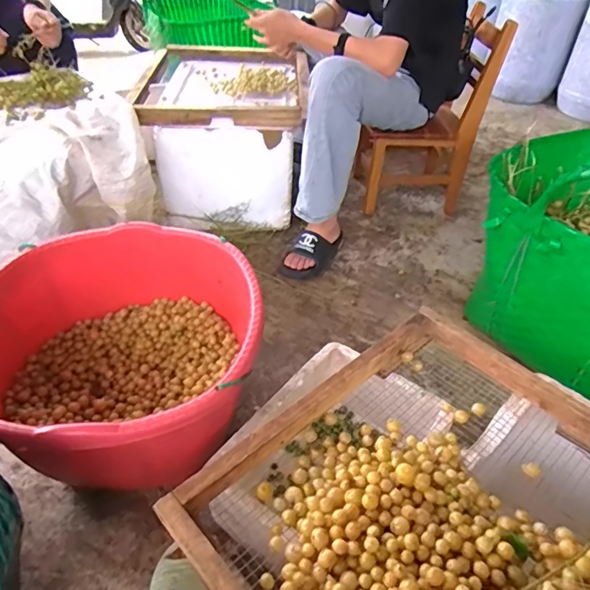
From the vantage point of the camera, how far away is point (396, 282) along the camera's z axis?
1.286m

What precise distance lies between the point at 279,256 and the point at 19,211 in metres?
0.638

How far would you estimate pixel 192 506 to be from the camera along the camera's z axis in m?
0.488

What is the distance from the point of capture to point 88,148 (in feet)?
3.521

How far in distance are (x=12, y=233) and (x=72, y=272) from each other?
255 mm

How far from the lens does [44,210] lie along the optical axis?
1.052 m

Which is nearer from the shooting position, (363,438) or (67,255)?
(363,438)

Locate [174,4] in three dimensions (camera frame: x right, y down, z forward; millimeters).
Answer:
(-473, -1138, 1899)

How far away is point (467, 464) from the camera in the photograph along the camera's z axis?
22.27 inches

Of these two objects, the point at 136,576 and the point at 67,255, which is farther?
the point at 67,255

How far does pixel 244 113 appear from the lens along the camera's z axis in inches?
47.10

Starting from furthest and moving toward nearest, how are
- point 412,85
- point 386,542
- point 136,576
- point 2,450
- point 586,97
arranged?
1. point 586,97
2. point 412,85
3. point 2,450
4. point 136,576
5. point 386,542

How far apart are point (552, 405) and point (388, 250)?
0.825 meters

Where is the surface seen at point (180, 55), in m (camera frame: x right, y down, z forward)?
(-0.355, -0.741, 1.502)

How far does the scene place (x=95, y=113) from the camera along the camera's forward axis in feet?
3.644

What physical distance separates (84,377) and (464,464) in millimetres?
659

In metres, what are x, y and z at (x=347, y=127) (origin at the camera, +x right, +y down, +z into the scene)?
(0.117, -0.376, 1.085)

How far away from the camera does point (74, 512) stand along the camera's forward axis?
0.814 m

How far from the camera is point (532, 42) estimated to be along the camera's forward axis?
2.097 m

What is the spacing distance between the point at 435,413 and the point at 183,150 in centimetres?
88.1

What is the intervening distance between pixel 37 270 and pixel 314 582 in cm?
69.7

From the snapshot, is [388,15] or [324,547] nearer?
[324,547]

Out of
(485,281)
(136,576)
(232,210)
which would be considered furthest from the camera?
(232,210)
